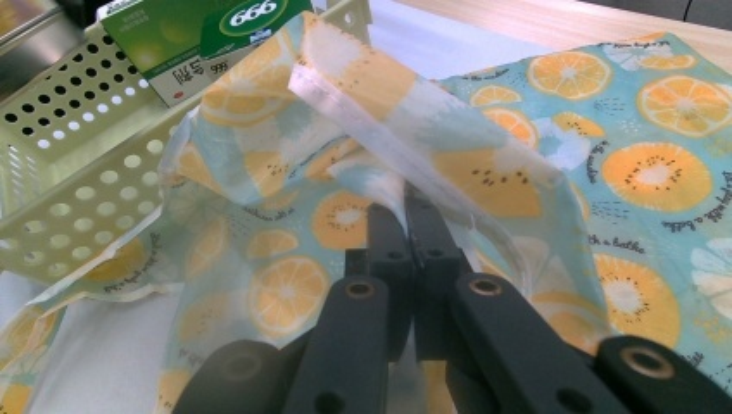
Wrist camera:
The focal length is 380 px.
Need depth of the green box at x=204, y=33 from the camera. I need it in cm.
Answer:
27.2
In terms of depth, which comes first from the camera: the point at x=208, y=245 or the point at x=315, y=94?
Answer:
point at x=315, y=94
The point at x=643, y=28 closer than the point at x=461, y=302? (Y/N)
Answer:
N
